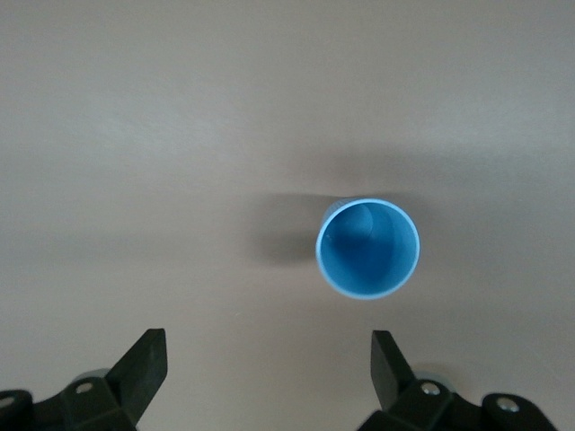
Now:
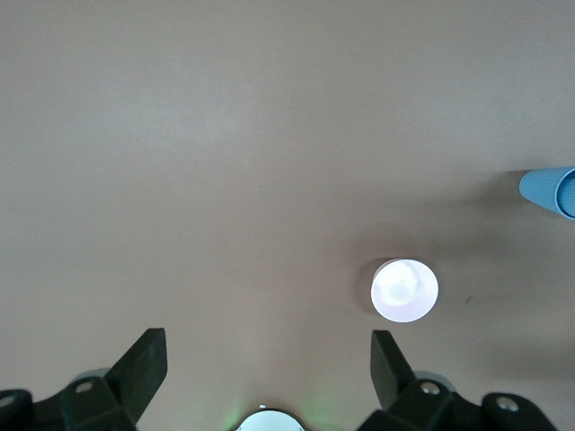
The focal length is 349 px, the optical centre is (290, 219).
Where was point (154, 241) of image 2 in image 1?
hidden
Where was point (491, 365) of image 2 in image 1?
out of view
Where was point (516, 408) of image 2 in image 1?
on the gripper
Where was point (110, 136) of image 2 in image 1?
[2, 230]
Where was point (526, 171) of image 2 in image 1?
out of view
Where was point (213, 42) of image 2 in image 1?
[172, 85]
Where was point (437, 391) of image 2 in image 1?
on the gripper
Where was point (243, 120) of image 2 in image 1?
[222, 211]
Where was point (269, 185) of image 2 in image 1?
[260, 308]
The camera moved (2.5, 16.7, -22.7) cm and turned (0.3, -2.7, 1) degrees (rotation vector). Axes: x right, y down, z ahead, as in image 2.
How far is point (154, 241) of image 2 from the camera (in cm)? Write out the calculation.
In image 1: hidden, so can't triangulate
Depth ≈ 65.4 cm
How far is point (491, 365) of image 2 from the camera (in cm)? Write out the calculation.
In image 1: out of view, so can't triangulate
Depth ≈ 69.0 cm
